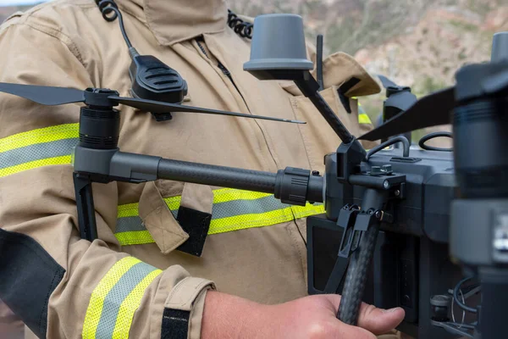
0.45 feet of clearance, enough for the black plastic housing at (156, 80)?
=> Yes.
Before the grasp: does the carbon fiber tube at (359, 263) fit within a 0.04 feet grip aperture?
=> No.
Which one's further back, the carbon fiber tube at (359, 263) or the drone landing gear at (85, 207)?
=> The drone landing gear.
I want to know how far the cable at (389, 143) is from the camera. (in feet)
=> About 3.8 feet.
Give me the longest visible dimension of the black plastic housing at (156, 80). (in feet)
=> About 0.3 feet.
